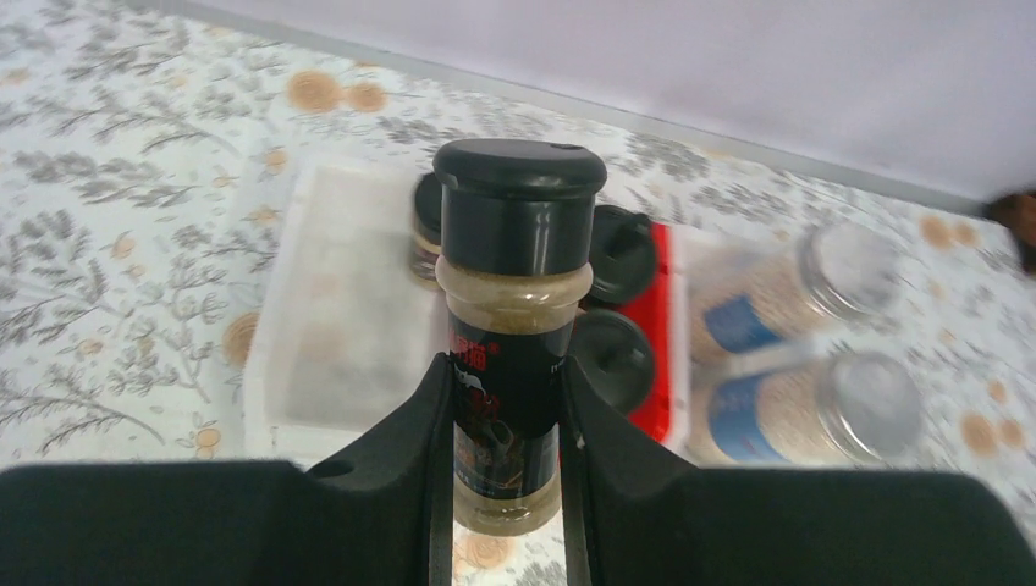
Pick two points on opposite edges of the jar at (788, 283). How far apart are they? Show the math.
True size: about 5.2 cm
Endpoints: (779, 253), (804, 335)
Size in pixels = sqrt((804 - 779)^2 + (335 - 253)^2) = 86 px
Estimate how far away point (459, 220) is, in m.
0.116
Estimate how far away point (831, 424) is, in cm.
26.6
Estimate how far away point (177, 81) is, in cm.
38.9
